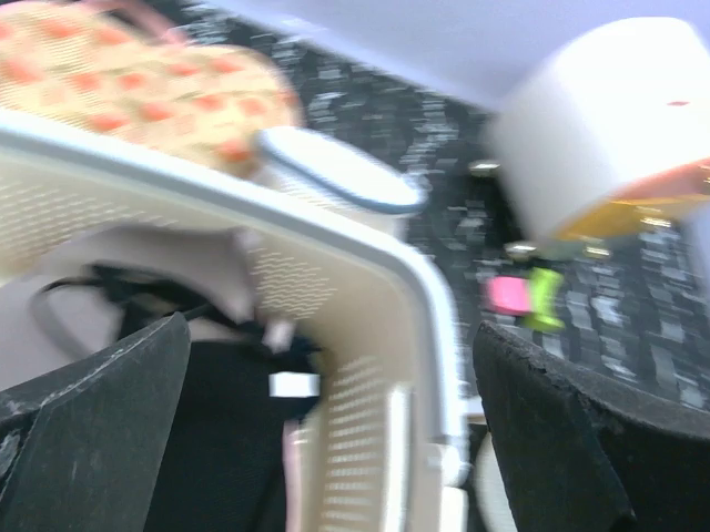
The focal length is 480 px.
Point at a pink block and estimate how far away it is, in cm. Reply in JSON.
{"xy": [507, 288], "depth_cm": 56.4}
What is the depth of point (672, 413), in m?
0.077
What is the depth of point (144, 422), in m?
0.116
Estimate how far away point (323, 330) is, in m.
0.409
